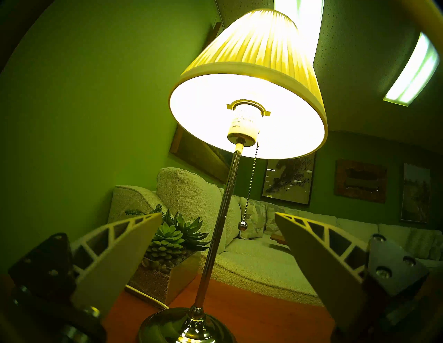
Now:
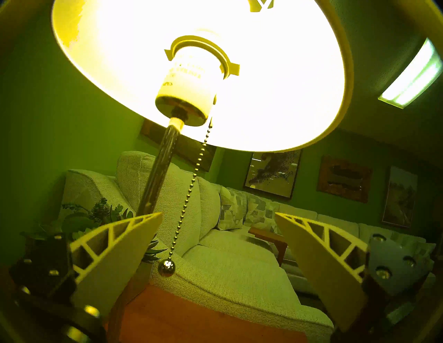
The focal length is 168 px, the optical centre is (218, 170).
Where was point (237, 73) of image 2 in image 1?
[268, 115]
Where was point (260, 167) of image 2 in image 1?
[276, 177]
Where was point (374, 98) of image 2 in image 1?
[379, 100]
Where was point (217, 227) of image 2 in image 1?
[239, 236]
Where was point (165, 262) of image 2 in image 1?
[241, 222]
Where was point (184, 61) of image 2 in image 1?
[243, 113]
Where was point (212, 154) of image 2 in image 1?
[229, 167]
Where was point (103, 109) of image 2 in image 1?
[141, 133]
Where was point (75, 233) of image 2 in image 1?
hidden
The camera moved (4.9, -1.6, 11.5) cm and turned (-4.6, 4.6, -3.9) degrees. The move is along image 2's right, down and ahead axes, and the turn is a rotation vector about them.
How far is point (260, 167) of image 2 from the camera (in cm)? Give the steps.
Same point in image 1: (276, 177)
Lens distortion: small
Corrected for the turn = (276, 177) rotated by (4.6, -4.6, 3.9) degrees = (261, 167)
Shift in x = 261 - 260 = 1 px, too small to triangulate
Depth ~ 278.5 cm
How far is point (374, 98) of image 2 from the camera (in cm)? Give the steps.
Same point in image 1: (379, 100)
Lens distortion: too large to triangulate
Depth ~ 172.9 cm
